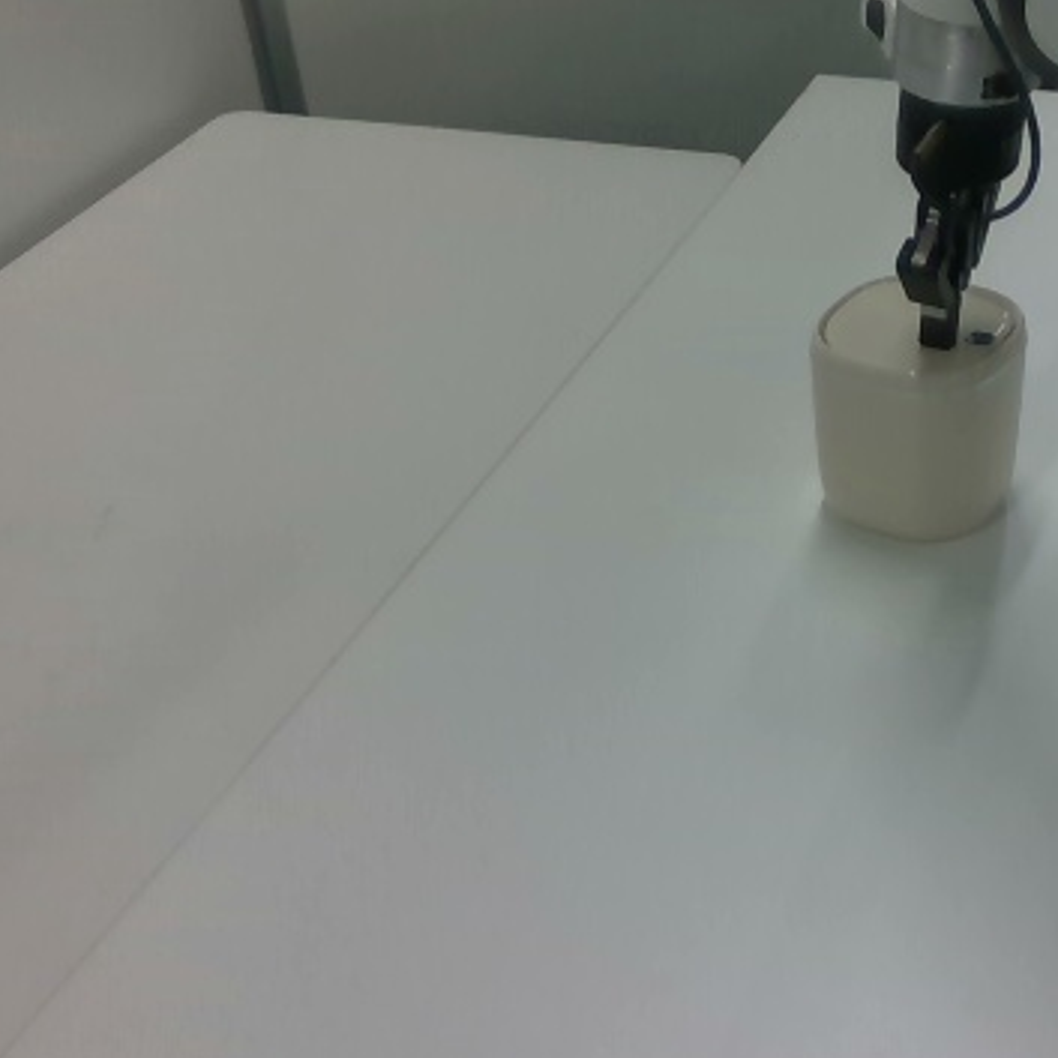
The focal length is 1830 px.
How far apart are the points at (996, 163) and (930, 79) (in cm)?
6.9
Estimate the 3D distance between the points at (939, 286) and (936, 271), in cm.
1.8
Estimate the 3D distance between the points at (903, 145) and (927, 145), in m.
0.021
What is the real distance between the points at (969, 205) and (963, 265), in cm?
3.6
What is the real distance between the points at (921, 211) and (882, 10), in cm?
11.9
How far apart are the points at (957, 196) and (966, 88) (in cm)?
7.6
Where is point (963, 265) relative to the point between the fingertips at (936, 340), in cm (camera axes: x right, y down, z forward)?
0.9, -3.8, -6.1
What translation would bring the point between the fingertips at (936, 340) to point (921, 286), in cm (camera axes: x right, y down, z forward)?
-1.9, -2.3, -7.7
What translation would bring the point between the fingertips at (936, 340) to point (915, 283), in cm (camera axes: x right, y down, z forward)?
-2.2, -2.4, -7.8
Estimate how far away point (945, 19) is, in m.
1.009
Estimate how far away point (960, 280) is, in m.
1.142
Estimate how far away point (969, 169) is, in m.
1.063
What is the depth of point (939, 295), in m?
1.110
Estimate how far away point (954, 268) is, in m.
1.126
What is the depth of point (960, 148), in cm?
105.4
